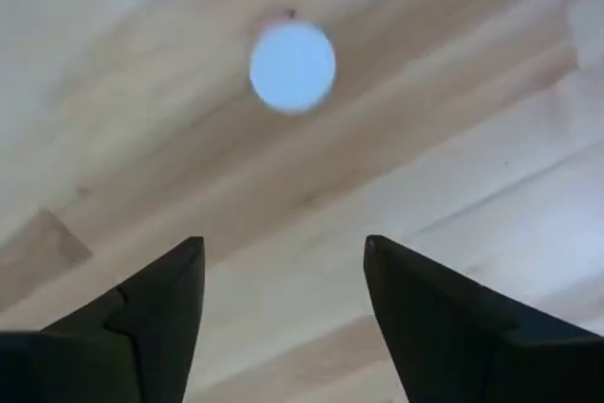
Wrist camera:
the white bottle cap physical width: 2.7 cm
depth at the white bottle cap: 12.7 cm
